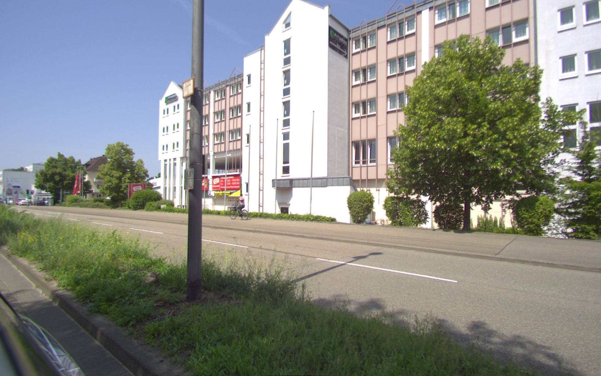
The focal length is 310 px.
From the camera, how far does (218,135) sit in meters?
42.2

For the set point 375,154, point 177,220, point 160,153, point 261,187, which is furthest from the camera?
point 160,153

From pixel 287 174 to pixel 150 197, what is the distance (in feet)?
54.0

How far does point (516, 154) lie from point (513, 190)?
1917 mm

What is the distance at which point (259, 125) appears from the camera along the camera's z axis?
31458mm

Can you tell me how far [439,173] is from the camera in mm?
15388

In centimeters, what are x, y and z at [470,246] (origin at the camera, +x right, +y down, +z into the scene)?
(573, 189, 1028)

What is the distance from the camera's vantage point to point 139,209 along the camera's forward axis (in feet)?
119

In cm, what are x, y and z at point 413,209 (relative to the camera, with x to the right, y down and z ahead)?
(590, 111, 1565)

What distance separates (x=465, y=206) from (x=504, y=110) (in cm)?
454

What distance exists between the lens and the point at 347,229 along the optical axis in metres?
15.3

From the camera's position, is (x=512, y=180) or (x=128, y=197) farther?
(x=128, y=197)

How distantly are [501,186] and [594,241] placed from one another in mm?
3431

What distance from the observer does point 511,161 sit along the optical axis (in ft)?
43.2

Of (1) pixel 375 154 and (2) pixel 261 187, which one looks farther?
(2) pixel 261 187

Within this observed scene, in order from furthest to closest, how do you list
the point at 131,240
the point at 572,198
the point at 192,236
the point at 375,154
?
the point at 375,154, the point at 572,198, the point at 192,236, the point at 131,240

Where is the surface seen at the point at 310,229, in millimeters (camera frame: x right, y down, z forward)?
(723, 2048, 15535)

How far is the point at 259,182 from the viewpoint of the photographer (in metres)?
31.3

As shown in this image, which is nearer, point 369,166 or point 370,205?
point 370,205

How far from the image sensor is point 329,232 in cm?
1406

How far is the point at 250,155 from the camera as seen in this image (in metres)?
32.3

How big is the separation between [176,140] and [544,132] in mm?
46357

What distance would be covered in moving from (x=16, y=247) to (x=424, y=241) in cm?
1189
